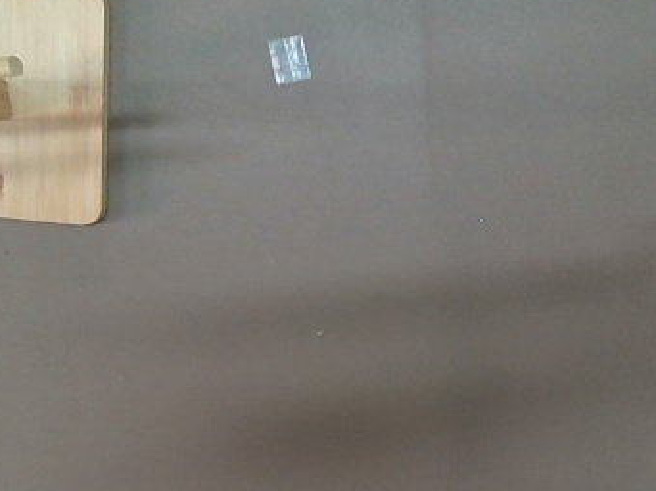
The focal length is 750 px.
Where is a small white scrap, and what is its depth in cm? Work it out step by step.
Position in the image: (290, 60)
Edges: (284, 36), (294, 83)
Apparent span = √((294 - 284)² + (83 - 36)²) = 48 px
Physical span ≈ 3.2 cm
Distance from the camera = focal length × physical span / apparent span = 750 × 3.2 / 48 = 50.0 cm
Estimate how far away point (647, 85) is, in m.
0.52
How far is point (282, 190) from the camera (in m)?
0.53
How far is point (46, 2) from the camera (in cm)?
49.3
